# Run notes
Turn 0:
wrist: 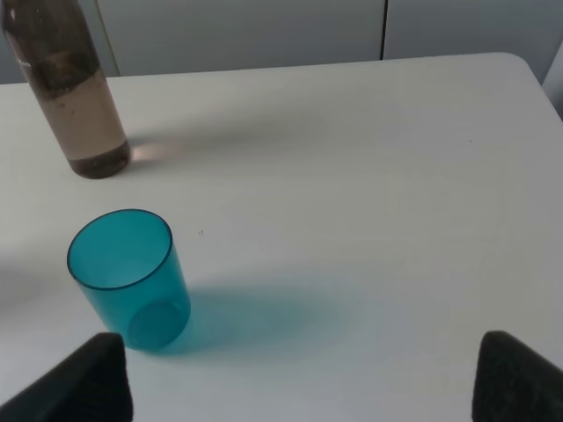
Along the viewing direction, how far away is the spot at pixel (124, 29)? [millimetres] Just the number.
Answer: 767
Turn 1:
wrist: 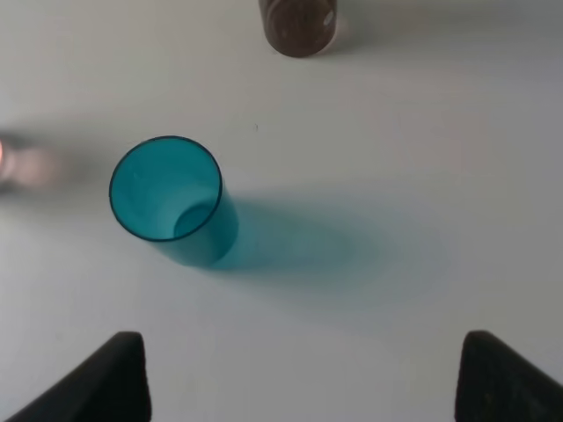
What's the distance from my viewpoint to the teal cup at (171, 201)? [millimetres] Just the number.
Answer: 410
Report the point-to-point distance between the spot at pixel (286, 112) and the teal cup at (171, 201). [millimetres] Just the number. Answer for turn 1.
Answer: 123
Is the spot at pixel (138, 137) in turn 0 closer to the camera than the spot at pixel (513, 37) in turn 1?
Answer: No
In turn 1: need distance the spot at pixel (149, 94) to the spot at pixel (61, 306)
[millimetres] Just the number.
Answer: 188
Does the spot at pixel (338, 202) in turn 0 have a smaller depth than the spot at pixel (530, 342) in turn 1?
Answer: No
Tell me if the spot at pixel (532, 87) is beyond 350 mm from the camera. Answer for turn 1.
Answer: Yes
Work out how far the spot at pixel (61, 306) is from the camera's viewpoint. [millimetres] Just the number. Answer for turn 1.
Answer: 405
